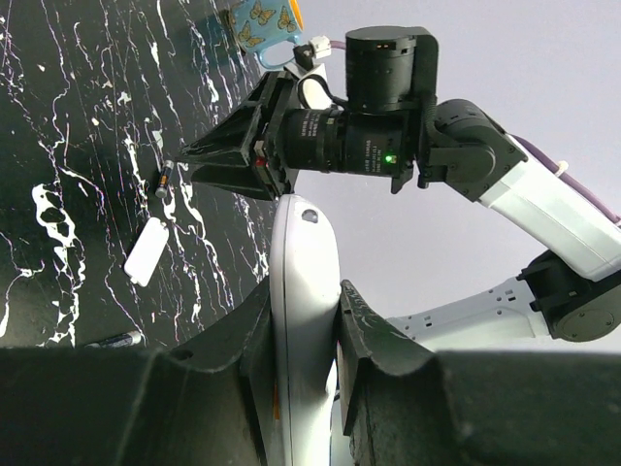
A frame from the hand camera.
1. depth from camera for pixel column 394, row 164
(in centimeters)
32.2 centimeters
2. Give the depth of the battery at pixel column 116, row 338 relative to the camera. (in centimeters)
27.0 centimeters
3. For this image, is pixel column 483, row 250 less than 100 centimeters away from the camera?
yes
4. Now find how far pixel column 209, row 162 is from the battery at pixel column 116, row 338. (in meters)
0.164 meters
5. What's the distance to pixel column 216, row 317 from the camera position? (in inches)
15.9 inches
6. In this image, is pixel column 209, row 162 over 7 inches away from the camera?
yes
